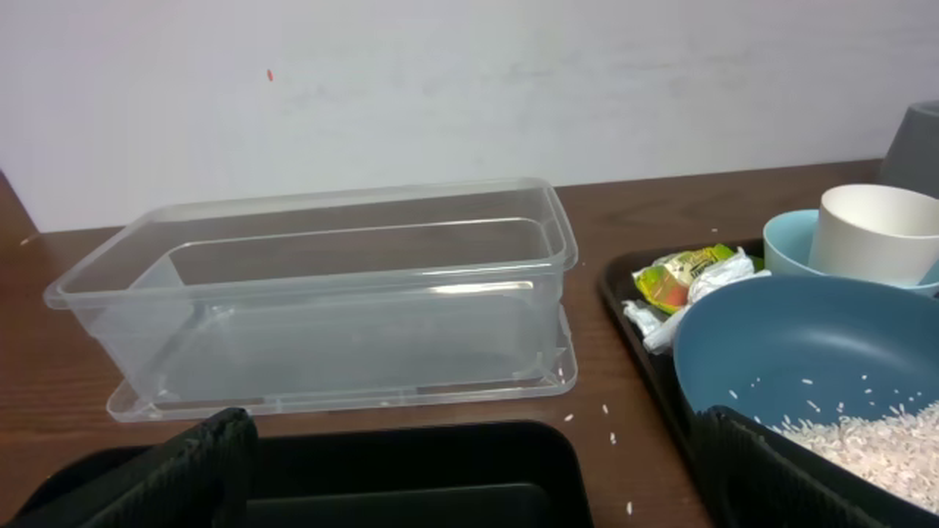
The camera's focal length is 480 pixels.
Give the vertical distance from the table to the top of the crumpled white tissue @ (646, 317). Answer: 25 mm.
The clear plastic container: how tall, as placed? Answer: 104 mm.
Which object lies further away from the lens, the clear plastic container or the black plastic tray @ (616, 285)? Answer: The black plastic tray.
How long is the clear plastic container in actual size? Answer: 291 mm.
